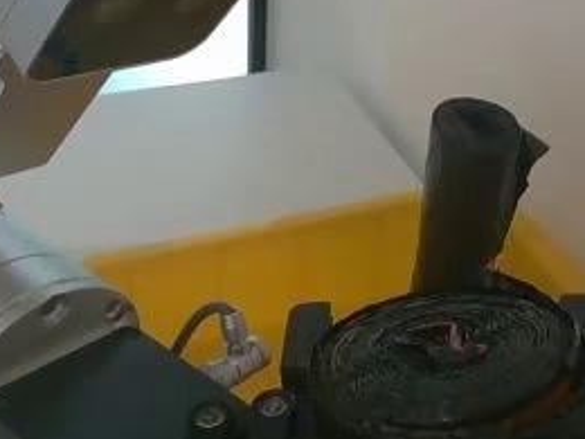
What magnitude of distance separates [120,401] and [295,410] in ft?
0.180

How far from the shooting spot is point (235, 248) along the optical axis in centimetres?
47.9

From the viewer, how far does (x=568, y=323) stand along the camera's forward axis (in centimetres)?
14.5

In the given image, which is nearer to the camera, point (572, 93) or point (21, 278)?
point (21, 278)

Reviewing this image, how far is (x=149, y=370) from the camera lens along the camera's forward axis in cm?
20.1

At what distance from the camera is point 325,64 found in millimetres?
810

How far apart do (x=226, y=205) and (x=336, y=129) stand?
4.67 inches

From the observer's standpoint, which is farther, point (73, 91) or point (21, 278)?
point (21, 278)

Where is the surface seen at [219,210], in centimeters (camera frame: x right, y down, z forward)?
(-4.7, -0.7, 59.8)

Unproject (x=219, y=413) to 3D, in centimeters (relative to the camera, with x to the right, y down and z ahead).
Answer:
(-1.2, 3.2, 15.1)

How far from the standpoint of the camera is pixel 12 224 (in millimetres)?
224

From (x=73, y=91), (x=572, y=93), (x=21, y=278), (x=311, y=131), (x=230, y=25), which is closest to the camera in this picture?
(x=73, y=91)

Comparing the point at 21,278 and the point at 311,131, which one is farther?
the point at 311,131

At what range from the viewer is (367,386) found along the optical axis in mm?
143

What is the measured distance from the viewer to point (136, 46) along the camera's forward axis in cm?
16.0

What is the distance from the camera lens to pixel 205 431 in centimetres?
14.9

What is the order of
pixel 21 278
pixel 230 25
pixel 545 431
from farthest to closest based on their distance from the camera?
pixel 230 25 → pixel 21 278 → pixel 545 431

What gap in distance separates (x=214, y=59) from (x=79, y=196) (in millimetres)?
365

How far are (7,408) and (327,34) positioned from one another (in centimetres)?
64.0

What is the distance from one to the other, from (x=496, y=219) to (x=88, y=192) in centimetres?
31.6

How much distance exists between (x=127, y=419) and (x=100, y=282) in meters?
0.036

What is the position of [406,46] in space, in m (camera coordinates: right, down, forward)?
(0.084, -0.128, 0.644)

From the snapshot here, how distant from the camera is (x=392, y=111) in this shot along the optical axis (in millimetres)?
692
